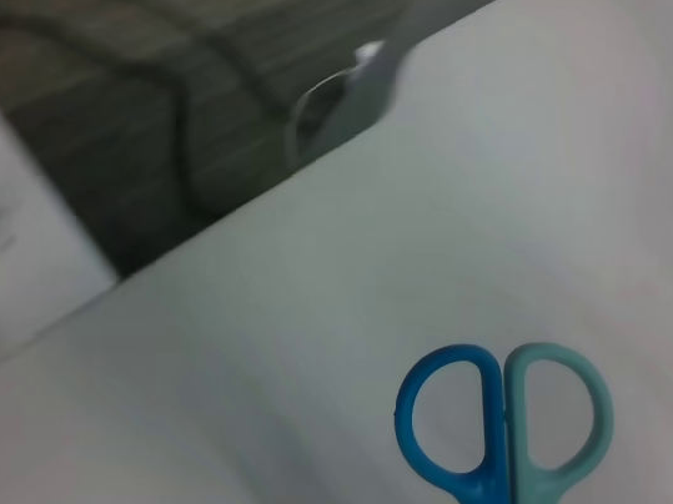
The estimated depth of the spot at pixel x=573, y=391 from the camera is 14 inches.
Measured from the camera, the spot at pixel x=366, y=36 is 63 inches away.
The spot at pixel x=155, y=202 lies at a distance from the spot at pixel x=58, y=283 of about 25 inches.
